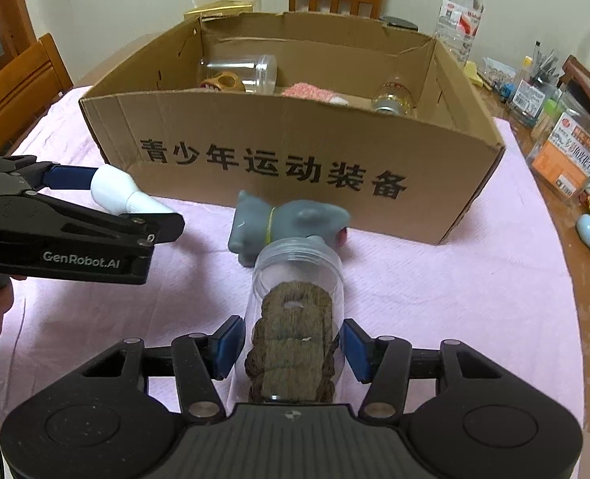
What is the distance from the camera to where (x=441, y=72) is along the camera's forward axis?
239mm

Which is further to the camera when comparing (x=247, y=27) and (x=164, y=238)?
(x=247, y=27)

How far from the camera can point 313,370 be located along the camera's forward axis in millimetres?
97

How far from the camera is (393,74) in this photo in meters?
0.31

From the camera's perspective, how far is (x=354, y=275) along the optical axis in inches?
8.13

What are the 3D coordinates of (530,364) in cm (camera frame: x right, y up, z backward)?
(18.7, -9.5, -16.5)

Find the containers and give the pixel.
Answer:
(563, 157)

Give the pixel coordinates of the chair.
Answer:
(15, 89)

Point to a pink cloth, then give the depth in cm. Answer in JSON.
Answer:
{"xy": [309, 91], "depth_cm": 27.8}

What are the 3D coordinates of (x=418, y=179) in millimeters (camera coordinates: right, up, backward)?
(76, 38, -172)

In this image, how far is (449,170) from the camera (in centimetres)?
16.1

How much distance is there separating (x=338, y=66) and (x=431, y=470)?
0.38 metres

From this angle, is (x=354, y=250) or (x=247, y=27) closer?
(x=354, y=250)

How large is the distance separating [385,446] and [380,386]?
2.1 cm

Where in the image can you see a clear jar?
(243, 75)

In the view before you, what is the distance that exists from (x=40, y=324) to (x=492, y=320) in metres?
0.36

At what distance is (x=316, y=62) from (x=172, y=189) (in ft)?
0.77

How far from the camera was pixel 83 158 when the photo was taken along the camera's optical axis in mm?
278

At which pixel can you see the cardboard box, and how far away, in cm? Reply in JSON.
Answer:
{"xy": [263, 149], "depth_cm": 17.9}

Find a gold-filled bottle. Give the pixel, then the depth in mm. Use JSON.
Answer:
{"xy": [393, 97], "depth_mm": 273}

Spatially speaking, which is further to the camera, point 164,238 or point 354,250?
point 354,250

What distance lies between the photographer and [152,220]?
15.0 centimetres

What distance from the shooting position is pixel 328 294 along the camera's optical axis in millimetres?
134
